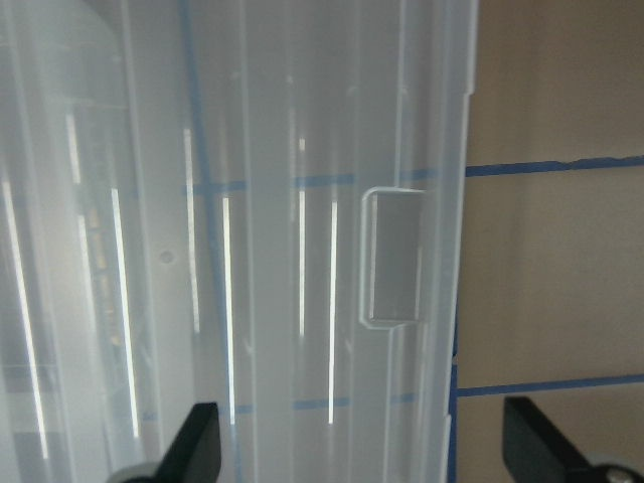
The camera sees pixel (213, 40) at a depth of 16.7 inches.
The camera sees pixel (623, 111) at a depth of 17.5 inches.
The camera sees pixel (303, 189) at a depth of 17.9 inches.
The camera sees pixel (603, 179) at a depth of 18.0 inches.
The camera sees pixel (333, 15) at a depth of 16.7 inches.
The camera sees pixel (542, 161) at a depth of 17.8 inches.
